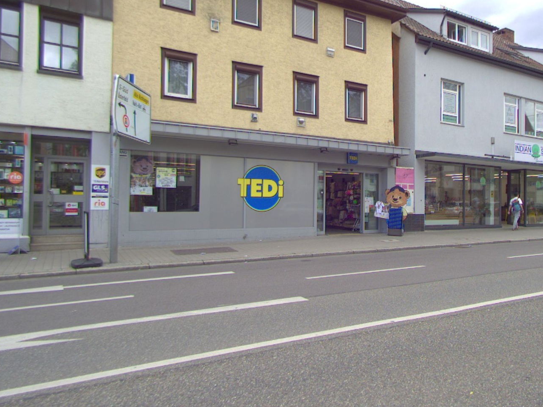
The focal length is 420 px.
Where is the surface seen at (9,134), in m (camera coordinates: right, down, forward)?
(-7.70, -1.99, 13.33)

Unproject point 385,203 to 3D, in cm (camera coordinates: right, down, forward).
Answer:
(453, 1, 1613)

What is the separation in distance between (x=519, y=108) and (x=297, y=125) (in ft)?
43.6

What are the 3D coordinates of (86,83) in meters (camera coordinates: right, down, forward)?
(-5.04, -3.18, 12.06)

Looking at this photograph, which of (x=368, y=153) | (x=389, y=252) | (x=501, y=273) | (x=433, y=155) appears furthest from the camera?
(x=433, y=155)

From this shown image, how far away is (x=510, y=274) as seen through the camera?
7.26 metres

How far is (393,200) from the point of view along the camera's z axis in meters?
16.0

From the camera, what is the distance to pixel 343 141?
14.6 meters

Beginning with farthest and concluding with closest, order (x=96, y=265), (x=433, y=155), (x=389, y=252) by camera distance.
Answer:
1. (x=433, y=155)
2. (x=389, y=252)
3. (x=96, y=265)

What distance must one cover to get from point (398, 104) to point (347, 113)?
135 inches

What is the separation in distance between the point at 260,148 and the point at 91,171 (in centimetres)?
510

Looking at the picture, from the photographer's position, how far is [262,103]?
14270mm

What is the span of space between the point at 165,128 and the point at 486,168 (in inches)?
628

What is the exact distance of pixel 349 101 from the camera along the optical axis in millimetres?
15954

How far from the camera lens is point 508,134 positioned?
1983 cm

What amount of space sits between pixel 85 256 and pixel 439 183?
26304mm

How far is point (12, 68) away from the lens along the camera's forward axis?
1137 cm

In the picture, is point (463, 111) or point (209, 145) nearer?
point (209, 145)

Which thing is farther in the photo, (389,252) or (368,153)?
(368,153)

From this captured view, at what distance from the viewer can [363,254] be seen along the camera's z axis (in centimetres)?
1084

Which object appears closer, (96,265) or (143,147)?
(96,265)

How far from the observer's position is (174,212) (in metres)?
13.1

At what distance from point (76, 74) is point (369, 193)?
10789 millimetres
